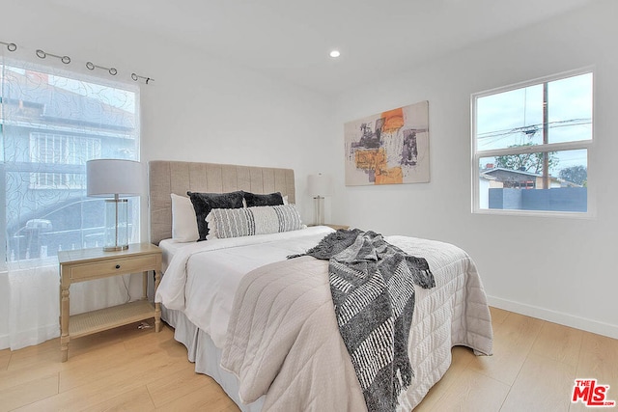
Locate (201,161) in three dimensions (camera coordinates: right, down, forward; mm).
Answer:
(-1118, -461, 2951)

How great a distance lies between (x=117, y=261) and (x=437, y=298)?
216cm

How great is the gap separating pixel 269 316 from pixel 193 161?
221 centimetres

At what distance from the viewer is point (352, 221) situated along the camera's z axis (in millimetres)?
4008

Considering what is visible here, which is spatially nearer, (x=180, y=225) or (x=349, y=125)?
(x=180, y=225)

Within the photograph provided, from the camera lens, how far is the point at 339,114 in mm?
4168

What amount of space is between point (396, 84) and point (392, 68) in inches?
8.5

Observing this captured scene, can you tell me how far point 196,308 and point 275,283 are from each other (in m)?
0.78

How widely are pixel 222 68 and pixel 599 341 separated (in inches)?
163

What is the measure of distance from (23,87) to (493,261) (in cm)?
416

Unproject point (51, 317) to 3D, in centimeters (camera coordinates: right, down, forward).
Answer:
(-197, 86, 217)

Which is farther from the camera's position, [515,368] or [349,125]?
[349,125]

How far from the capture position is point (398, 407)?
1242 mm

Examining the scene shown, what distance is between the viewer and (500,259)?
2.75 meters

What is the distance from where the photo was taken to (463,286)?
74.4 inches

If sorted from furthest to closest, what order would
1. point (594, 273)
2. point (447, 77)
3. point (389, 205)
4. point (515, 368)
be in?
point (389, 205), point (447, 77), point (594, 273), point (515, 368)

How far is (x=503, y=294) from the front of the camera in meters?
2.75

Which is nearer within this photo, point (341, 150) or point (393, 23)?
point (393, 23)

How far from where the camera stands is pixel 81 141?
225cm

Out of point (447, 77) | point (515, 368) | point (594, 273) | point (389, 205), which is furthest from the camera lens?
point (389, 205)

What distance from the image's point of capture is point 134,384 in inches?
65.1

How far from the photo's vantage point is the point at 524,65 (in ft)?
8.43

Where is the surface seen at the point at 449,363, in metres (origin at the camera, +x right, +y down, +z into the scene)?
(0.85, 0.95, 1.71)
